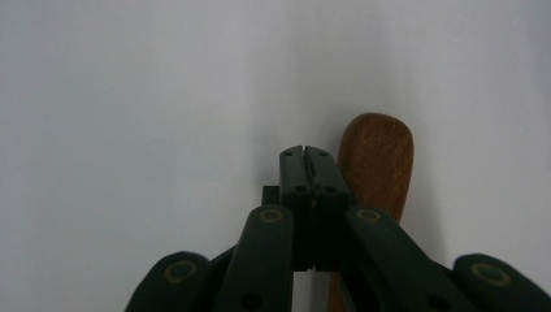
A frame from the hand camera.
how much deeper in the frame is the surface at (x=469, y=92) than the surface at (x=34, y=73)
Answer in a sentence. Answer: Relative to the camera, the surface at (x=469, y=92) is deeper than the surface at (x=34, y=73) by 2.2cm.
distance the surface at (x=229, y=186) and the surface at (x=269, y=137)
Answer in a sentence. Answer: The distance from the surface at (x=229, y=186) to the surface at (x=269, y=137) is 2.7cm.
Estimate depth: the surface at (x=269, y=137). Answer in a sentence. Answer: The range from the camera to the surface at (x=269, y=137) is 12.0cm.
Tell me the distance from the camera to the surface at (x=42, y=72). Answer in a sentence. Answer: From where the picture was taken, the surface at (x=42, y=72) is about 11.1cm away.
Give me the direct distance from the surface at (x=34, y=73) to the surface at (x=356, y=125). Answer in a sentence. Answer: From the surface at (x=34, y=73) to the surface at (x=356, y=125) it is 12.8cm.
